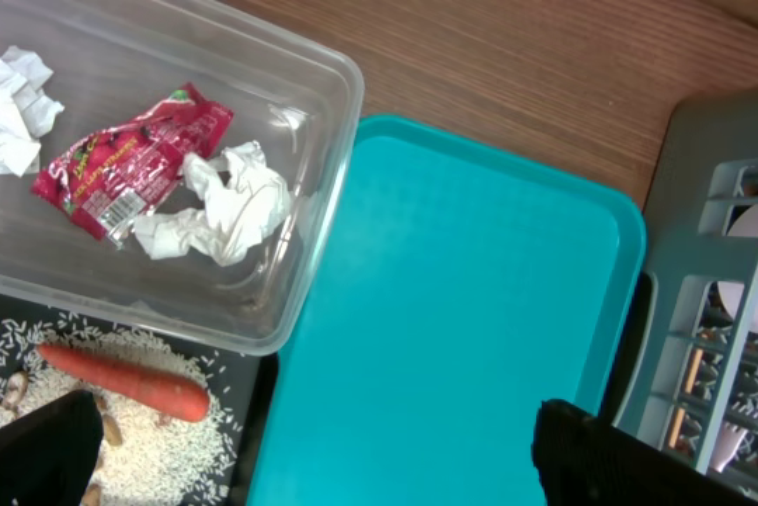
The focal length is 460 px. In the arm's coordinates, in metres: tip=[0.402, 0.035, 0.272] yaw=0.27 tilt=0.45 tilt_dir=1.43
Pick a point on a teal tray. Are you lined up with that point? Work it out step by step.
Teal tray: at (462, 316)
Spot straight below the gripper: (251, 278)
Offset right in the picture ≈ 0.184 m
Offset up in the picture ≈ -0.035 m
Picture right, in the arm's axes = (cos(yaw), sin(yaw)) = (cos(0.27), sin(0.27)) = (0.964, 0.267)
Picture up, in the arm's axes = (-sin(yaw), cos(yaw)) = (-0.267, 0.964)
Move = offset right × picture right + offset up × picture up = 0.184 × (0.964, 0.267) + (-0.035) × (-0.267, 0.964) = (0.187, 0.015) m
Target = tip + move = (0.402, 0.035) + (0.187, 0.015) = (0.589, 0.050) m
Length of the move = √(0.187² + 0.015²) = 0.188 m
Lined up (within 0.02 m)? 0.188 ≥ 0.02, so no
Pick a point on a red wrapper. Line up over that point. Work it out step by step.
Red wrapper: at (112, 177)
Spot straight below the gripper: (251, 278)
Offset right in the picture ≈ -0.099 m
Offset up in the picture ≈ 0.074 m
Picture right, in the arm's axes = (cos(yaw), sin(yaw)) = (cos(0.27), sin(0.27)) = (0.964, 0.267)
Picture up, in the arm's axes = (-sin(yaw), cos(yaw)) = (-0.267, 0.964)
Move = offset right × picture right + offset up × picture up = -0.099 × (0.964, 0.267) + 0.074 × (-0.267, 0.964) = (-0.115, 0.045) m
Target = tip + move = (0.402, 0.035) + (-0.115, 0.045) = (0.287, 0.080) m
Length of the move = √((-0.115)² + 0.045²) = 0.123 m
Lined up before the move (within 0.02 m)? 0.123 ≥ 0.02, so no
